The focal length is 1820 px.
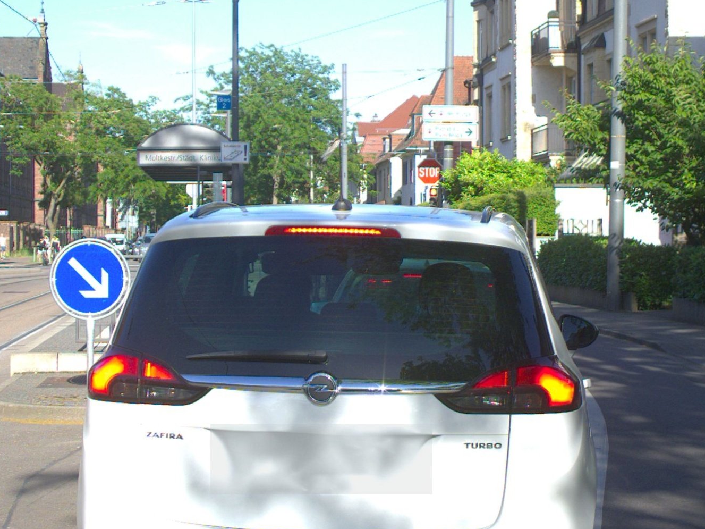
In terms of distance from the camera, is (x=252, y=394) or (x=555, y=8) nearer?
(x=252, y=394)

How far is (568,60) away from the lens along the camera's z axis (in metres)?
63.7

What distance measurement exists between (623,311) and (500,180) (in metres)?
22.6

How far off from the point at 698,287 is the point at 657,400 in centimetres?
1355

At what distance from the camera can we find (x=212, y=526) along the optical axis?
586 cm

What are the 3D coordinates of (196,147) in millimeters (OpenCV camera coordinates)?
(-2699, -2013, 31360)

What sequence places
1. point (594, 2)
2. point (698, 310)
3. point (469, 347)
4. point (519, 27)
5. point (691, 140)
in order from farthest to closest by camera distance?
point (519, 27)
point (594, 2)
point (691, 140)
point (698, 310)
point (469, 347)

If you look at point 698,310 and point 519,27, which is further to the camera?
point 519,27

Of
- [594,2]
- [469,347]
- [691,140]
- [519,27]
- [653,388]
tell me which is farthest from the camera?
[519,27]

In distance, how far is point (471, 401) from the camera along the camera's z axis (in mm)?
5879

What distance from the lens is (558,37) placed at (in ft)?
214

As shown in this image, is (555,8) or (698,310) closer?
(698,310)

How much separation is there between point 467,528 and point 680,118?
101 ft

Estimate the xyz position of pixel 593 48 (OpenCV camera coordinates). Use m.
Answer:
(8.41, -7.48, 63.65)

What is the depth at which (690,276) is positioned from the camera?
34.2m

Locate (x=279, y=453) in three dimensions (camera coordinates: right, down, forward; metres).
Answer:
(-0.24, 0.60, 5.85)

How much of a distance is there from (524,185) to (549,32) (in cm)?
1797

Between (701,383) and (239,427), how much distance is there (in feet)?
46.8

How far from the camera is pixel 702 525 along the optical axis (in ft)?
33.3

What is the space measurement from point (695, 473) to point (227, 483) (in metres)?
7.01

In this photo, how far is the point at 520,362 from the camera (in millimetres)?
5763

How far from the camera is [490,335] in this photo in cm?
589

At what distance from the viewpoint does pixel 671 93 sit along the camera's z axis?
3478 cm
